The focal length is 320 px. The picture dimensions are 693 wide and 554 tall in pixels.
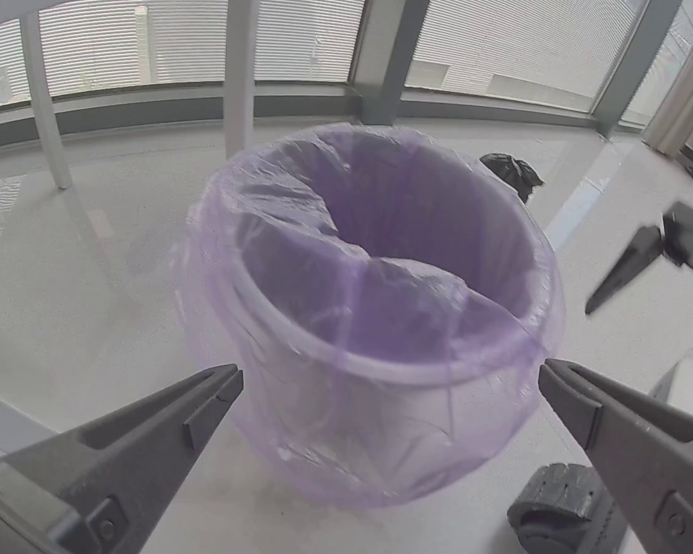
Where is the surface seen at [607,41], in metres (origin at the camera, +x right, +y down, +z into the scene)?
(1.115, -0.964, 0.858)

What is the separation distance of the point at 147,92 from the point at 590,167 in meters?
1.329

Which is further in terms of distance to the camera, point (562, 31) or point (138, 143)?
point (562, 31)

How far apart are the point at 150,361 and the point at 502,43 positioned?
45.65 inches

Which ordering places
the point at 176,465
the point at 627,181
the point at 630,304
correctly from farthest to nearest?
the point at 627,181
the point at 630,304
the point at 176,465

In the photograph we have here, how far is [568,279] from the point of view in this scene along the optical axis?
511mm

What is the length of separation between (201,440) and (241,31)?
316mm

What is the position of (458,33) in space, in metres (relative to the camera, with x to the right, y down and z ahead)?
(0.304, -0.670, 0.693)

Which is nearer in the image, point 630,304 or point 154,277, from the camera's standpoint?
point 154,277

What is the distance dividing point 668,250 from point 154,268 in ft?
1.749

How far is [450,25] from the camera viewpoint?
0.670 metres

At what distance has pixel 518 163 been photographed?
461 millimetres

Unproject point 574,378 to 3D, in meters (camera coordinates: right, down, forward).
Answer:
(0.062, 0.031, 0.076)

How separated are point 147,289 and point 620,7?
1.799 m

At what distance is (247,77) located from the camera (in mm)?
280

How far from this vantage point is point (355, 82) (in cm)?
70.0

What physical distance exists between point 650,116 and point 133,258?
2.673 m

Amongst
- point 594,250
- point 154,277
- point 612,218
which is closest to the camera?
point 154,277

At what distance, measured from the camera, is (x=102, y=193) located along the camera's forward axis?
46.6 centimetres

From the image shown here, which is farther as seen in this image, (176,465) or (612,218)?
(612,218)

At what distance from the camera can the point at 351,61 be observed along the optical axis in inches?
26.84

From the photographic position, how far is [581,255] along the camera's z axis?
56.2 centimetres

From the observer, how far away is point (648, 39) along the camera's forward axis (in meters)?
0.822
